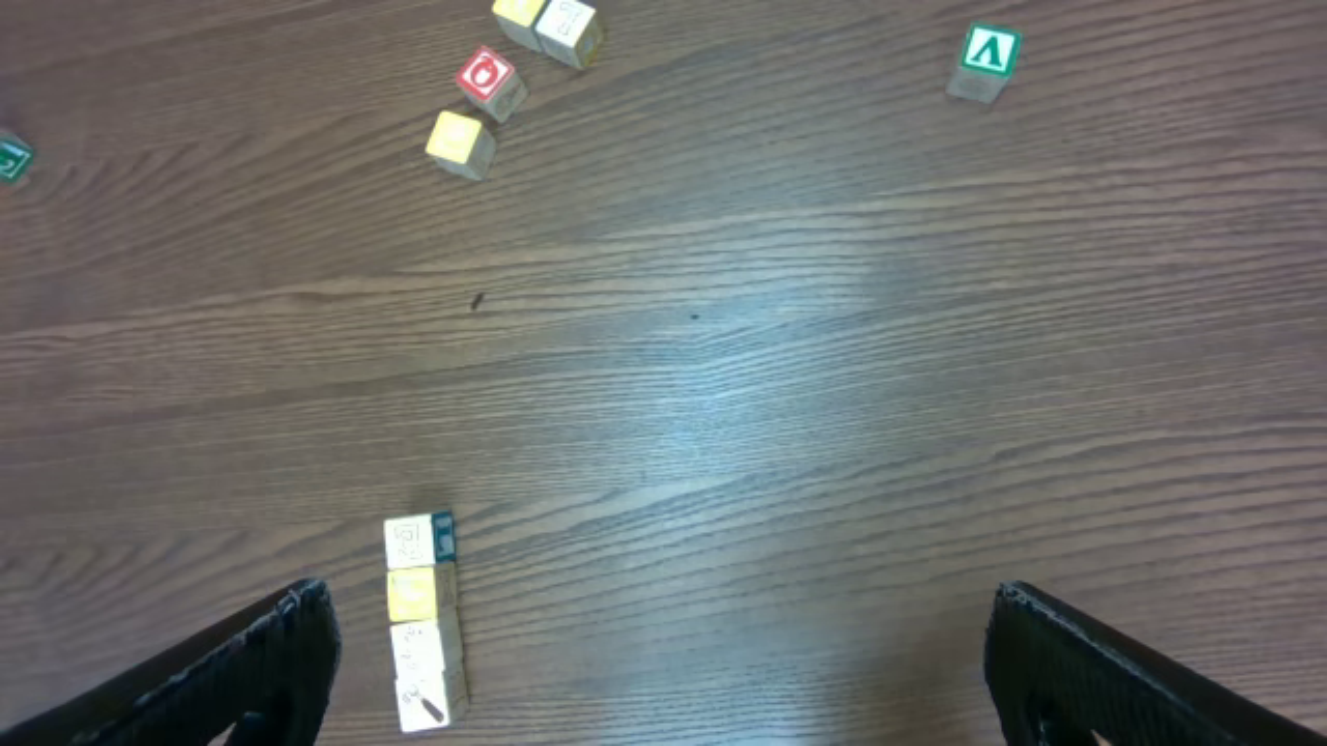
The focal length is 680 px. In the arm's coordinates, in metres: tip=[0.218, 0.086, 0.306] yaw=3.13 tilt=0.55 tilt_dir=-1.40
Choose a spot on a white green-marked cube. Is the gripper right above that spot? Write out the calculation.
White green-marked cube: pixel (983, 73)
Going straight down, the gripper lands at: (717, 486)
Error right in the image ~ 0.153 m
Error up in the image ~ 0.236 m
Image right, in the arm's axes = (cos(yaw), sin(yaw)) = (cos(3.13), sin(3.13)) = (-1.000, 0.012)
Image up, in the arm's axes = (-sin(yaw), cos(yaw)) = (-0.012, -1.000)
Move = error right * image right + error up * image up = 0.153 * (-1.000, 0.012) + 0.236 * (-0.012, -1.000) = (-0.156, -0.234) m
Goal = tip + move = (0.218, 0.086) + (-0.156, -0.234) = (0.062, -0.148) m
Length of the move = sqrt((-0.156)**2 + (-0.234)**2) = 0.281 m
Lined up (within 0.02 m)? 0.281 >= 0.02, so no
